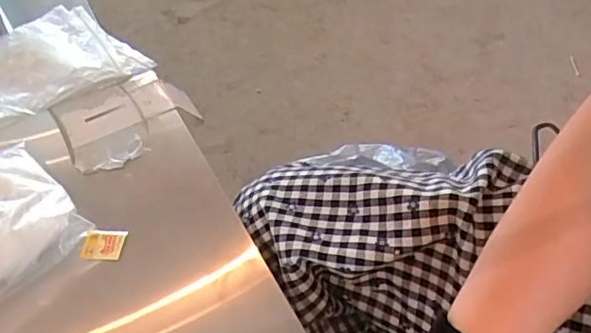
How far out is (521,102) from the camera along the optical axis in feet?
4.43

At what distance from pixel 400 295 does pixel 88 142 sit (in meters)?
0.37

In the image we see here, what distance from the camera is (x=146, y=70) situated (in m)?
0.68

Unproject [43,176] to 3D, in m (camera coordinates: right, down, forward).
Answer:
(-0.251, 0.010, 0.530)

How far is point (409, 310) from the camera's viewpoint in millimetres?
469

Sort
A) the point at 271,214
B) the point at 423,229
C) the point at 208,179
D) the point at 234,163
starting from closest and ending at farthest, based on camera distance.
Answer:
the point at 423,229, the point at 271,214, the point at 208,179, the point at 234,163

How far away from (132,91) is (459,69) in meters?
1.08

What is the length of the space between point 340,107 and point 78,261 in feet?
3.10

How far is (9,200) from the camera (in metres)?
0.50

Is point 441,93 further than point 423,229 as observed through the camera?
Yes

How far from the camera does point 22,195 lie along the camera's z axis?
19.87 inches

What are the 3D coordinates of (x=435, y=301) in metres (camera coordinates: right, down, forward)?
(0.116, 0.111, 0.455)

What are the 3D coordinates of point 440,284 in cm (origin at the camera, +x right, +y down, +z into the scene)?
(11.9, 9.6, 44.7)

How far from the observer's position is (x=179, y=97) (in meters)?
0.66

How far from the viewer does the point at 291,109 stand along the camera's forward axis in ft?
4.49

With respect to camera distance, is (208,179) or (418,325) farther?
(208,179)

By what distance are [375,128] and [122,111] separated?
2.659 feet

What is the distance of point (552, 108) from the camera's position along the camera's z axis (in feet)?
4.37

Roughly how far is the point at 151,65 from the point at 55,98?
0.12 meters

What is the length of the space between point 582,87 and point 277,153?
0.81m

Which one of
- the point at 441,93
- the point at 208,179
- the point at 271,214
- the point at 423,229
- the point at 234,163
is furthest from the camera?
the point at 441,93

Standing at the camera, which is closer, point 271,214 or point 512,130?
point 271,214

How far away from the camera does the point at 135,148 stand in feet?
1.91
